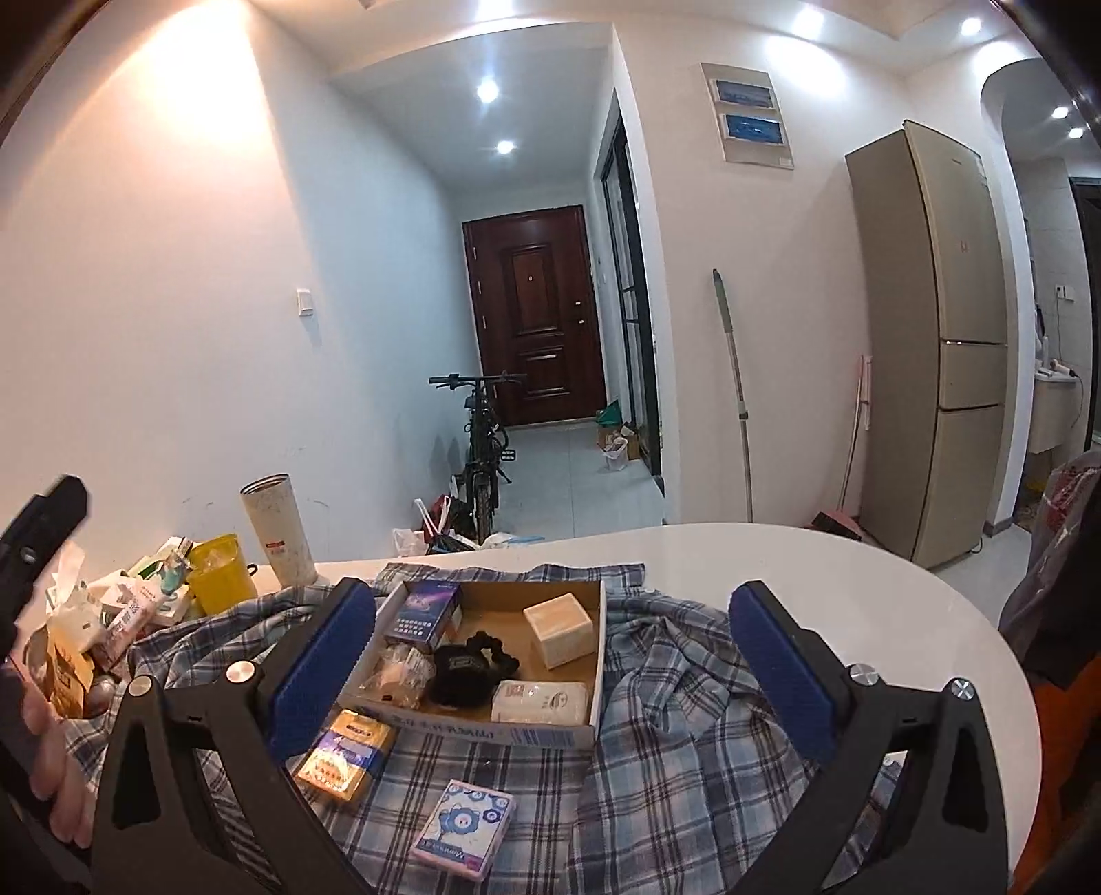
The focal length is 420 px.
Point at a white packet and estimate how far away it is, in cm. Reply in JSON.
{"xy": [544, 701], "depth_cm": 30.4}
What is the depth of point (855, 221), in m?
1.242
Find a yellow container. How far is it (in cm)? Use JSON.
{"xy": [219, 586], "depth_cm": 44.8}
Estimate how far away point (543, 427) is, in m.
4.286
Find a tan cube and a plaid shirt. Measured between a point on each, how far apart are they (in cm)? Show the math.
Tan cube: at (559, 627), depth ≈ 36.3 cm
Plaid shirt: at (654, 772), depth ≈ 24.0 cm
Offset in the image plane ≈ 10.2 cm
Depth offset = 36.3 − 24.0 = 12.3 cm
Straight-line distance = √(offset in the image plane² + depth offset²) = √(10.2² + 12.3²) = 16.0 cm
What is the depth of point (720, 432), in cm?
155.2
